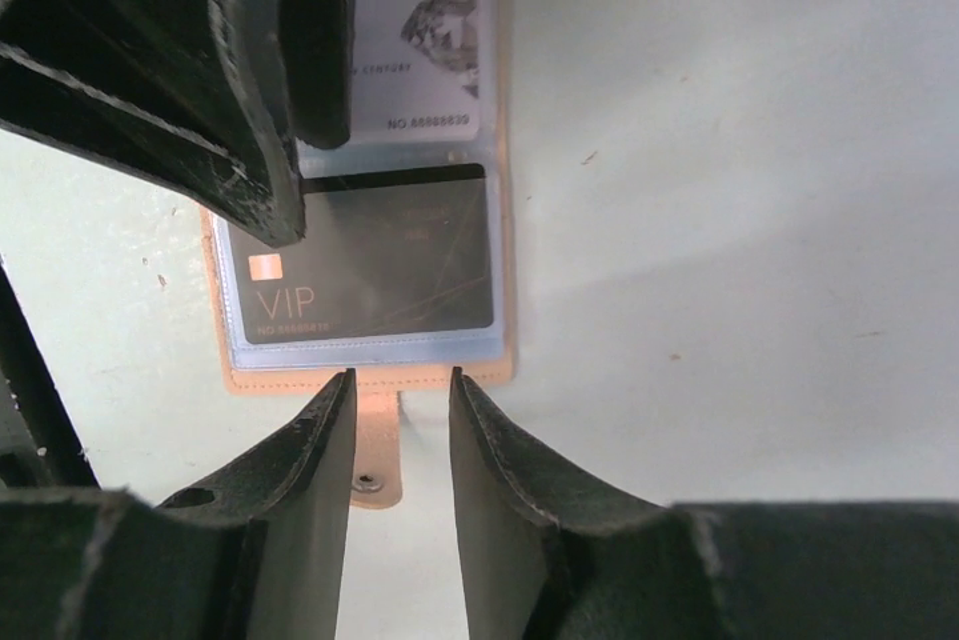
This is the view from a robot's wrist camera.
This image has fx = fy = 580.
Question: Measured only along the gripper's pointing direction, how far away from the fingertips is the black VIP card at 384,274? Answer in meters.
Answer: approx. 0.052 m

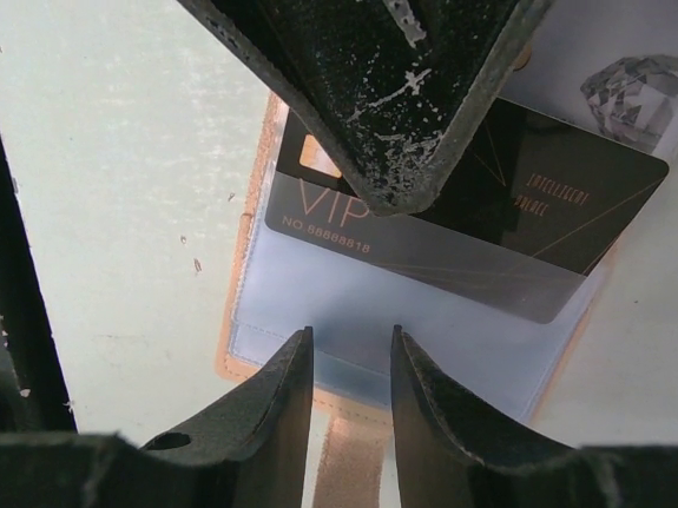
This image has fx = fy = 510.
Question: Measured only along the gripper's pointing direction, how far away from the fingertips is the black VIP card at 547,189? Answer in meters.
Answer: approx. 0.013 m

